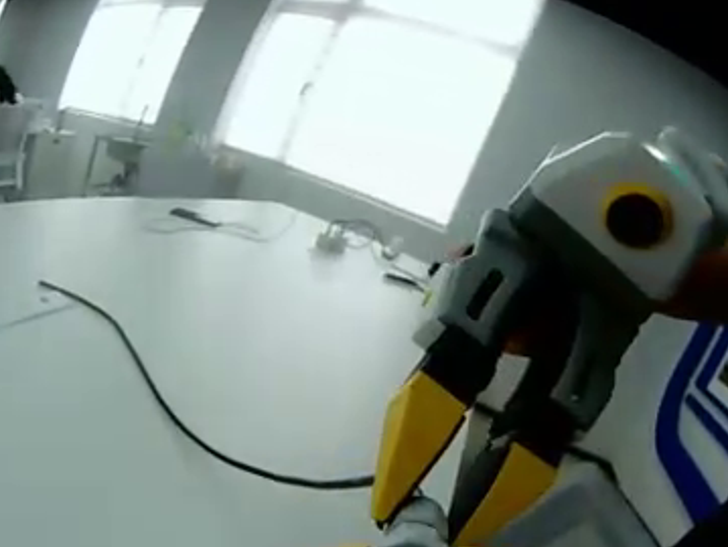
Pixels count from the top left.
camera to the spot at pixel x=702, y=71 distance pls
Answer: About 1.7 m
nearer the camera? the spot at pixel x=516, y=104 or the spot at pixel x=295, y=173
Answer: The spot at pixel x=516, y=104
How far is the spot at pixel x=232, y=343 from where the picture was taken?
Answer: About 0.6 m
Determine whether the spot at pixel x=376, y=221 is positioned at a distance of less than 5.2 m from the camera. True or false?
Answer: True
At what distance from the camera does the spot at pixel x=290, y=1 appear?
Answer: About 2.7 m
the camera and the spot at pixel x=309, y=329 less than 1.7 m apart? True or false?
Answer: True
